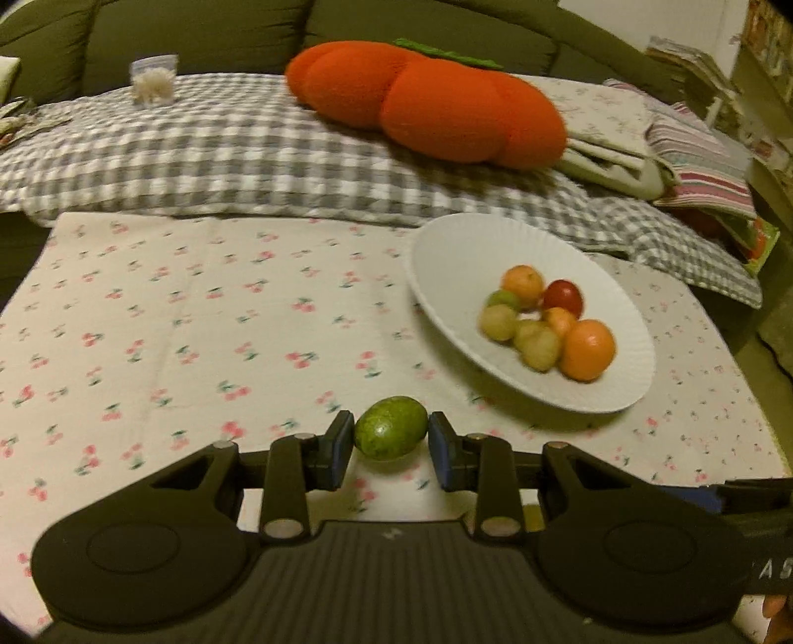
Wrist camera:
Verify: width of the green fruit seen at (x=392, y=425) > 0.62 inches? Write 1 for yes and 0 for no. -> 1
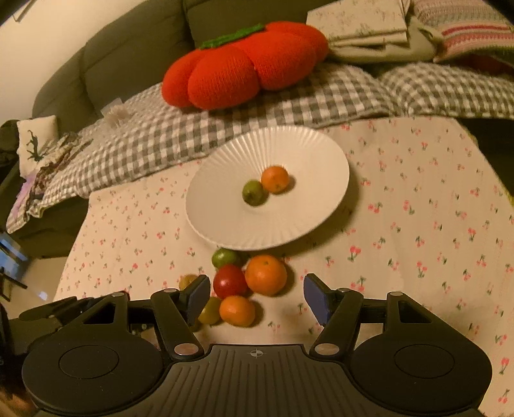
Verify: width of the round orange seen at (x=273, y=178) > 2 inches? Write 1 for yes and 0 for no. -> 0
